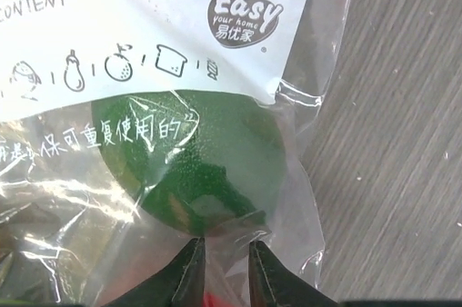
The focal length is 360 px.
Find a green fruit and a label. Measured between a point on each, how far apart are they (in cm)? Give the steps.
Green fruit: pixel (197, 157), depth ≈ 12.6 cm
Label: pixel (34, 48), depth ≈ 11.7 cm
Difference across the image ≈ 6.4 cm
Depth difference = 12.6 - 11.7 = 0.9 cm
Straight-line distance = √(difference across the image² + depth difference²) = √(6.4² + 0.9²) = 6.5 cm
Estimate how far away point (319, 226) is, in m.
0.199
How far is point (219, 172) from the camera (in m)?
0.128
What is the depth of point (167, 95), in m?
0.124
